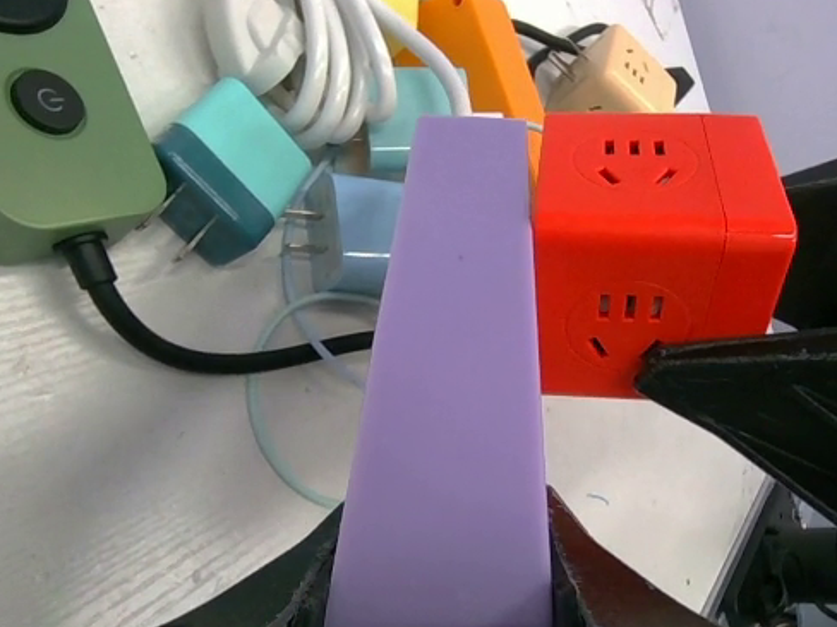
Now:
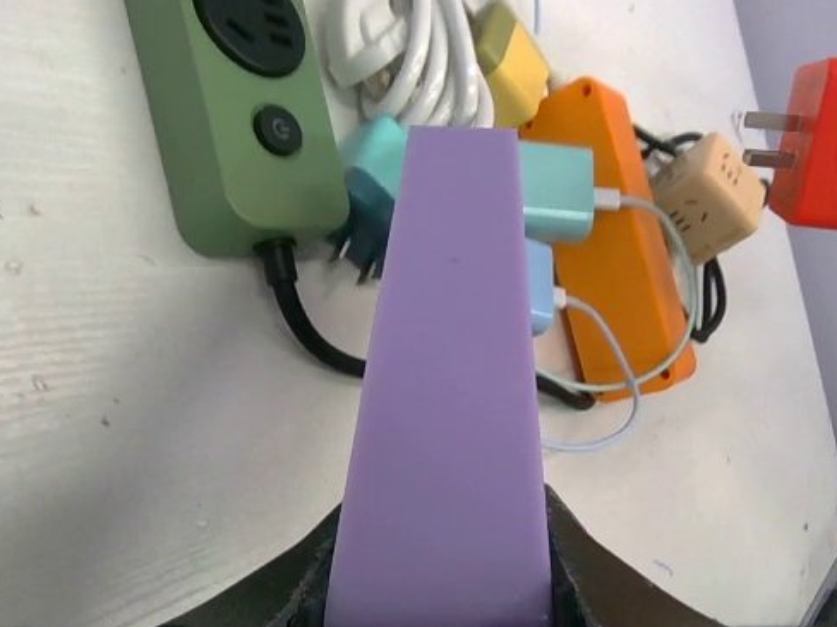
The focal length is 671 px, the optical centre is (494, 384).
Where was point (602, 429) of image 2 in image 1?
hidden
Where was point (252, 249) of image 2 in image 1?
[53, 249]
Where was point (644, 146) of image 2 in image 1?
[537, 49]
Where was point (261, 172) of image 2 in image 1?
[34, 158]
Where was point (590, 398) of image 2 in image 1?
hidden
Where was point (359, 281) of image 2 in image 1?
[206, 260]
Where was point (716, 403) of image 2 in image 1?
hidden
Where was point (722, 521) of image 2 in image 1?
[659, 438]
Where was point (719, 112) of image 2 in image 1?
out of view
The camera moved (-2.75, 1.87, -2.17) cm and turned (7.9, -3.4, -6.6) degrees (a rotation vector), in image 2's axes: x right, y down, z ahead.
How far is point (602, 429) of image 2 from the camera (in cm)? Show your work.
Match in image 1: hidden, so can't triangulate
Estimated depth ≈ 37.0 cm
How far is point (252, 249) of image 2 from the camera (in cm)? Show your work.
Match in image 1: (53, 249)
Lens distortion: small
With the camera's turn undone = (53, 249) rotated by (-7.9, 3.4, 6.6) degrees = (129, 302)
Disparity in x = 129 - 252 = -123 px
Pixels from centre = 129 - 494 = -365 px
Depth = (focal length × move right - pixels from centre × move ahead) / disparity = (671 × (-2.75) - (-365) × (-2.17)) / (-123) = (-1845.25 - 792.05) / (-123) = -2637.3 / (-123) = 21.4 cm
